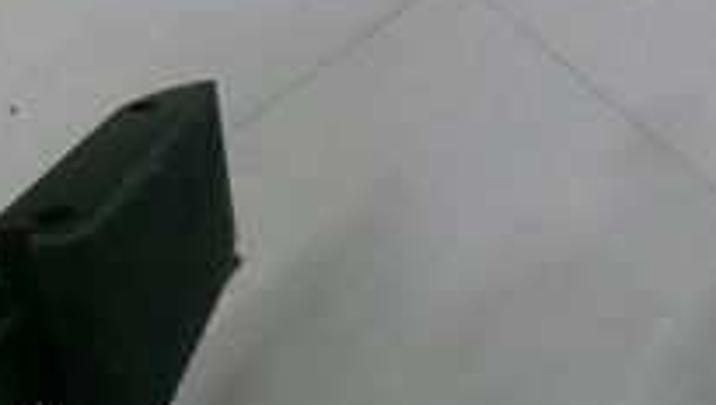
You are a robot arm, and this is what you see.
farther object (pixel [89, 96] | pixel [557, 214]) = pixel [89, 96]
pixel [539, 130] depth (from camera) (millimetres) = 128
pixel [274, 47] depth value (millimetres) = 142
